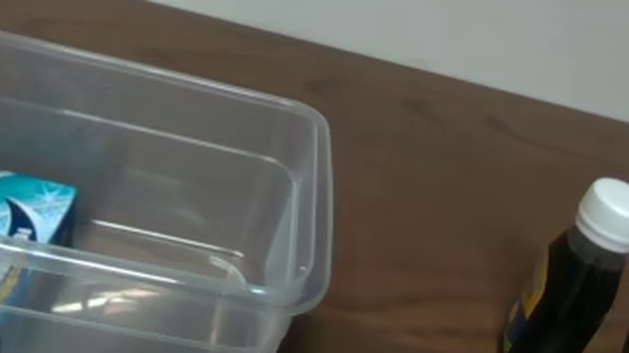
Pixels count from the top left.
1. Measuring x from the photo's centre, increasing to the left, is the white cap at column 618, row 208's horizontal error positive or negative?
negative
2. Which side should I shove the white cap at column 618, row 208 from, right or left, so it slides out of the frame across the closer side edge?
left
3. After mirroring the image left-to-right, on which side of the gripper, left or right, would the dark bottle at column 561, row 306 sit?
left
